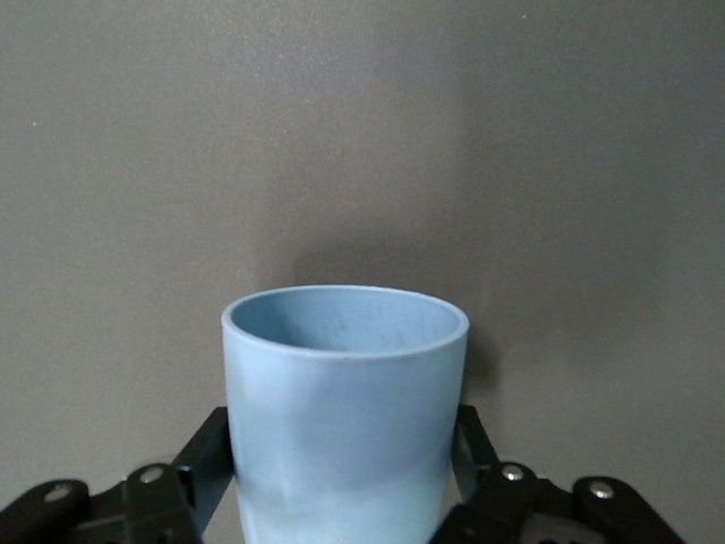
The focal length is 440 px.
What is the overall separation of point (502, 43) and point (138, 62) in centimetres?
15.1

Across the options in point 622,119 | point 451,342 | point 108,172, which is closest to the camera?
point 451,342

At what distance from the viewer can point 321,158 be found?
18.0cm

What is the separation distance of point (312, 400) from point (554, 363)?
113 mm

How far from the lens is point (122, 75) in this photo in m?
0.19

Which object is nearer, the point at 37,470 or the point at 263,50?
the point at 263,50

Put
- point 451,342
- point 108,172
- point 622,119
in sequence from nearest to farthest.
point 451,342 < point 622,119 < point 108,172

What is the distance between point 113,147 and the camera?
18.8cm

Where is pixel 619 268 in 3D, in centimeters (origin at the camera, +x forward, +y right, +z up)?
(17.1, 10.0, 0.2)

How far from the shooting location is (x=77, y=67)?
0.19 meters

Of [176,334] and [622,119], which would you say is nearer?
[622,119]

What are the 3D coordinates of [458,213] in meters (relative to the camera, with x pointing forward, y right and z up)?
(0.176, 0.037, 0.024)

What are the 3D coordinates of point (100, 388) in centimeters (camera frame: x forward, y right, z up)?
(19.6, -12.0, -5.2)

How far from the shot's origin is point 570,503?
0.340 ft

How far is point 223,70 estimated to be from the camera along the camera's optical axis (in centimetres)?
18.1

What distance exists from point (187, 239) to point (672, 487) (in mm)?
224

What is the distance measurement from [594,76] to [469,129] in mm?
51

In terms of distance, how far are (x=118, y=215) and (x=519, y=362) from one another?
7.14 inches

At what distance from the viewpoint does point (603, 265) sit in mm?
172

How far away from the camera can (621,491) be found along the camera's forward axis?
98mm

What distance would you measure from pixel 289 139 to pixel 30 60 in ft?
0.40

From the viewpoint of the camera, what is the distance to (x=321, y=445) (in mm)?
110

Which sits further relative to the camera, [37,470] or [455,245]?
[37,470]
